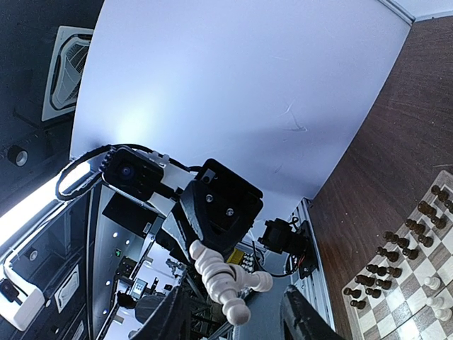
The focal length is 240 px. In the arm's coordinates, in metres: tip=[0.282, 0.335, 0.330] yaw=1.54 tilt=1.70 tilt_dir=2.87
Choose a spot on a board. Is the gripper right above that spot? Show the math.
Board: at (400, 315)
Where the gripper would land: (241, 299)
Error right in the picture ~ -0.042 m, ignoring height (the point only appears right of the landing spot because of the viewpoint)
Error up in the picture ~ 0.122 m, ignoring height (the point only appears below the landing spot because of the viewpoint)
Picture right, in the arm's axes = (cos(yaw), sin(yaw)) = (cos(1.54), sin(1.54)) = (0.031, 1.000)
Picture up, in the arm's axes = (-sin(yaw), cos(yaw)) = (-1.000, 0.031)
Move = error right * picture right + error up * picture up = -0.042 * (0.031, 1.000) + 0.122 * (-1.000, 0.031) = (-0.123, -0.038) m
New position = tip + move = (0.282, 0.335) + (-0.123, -0.038) = (0.159, 0.297) m
Length of the move = sqrt((-0.123)**2 + (-0.038)**2) = 0.129 m
Lined up (within 0.02 m)? 0.129 >= 0.02, so no
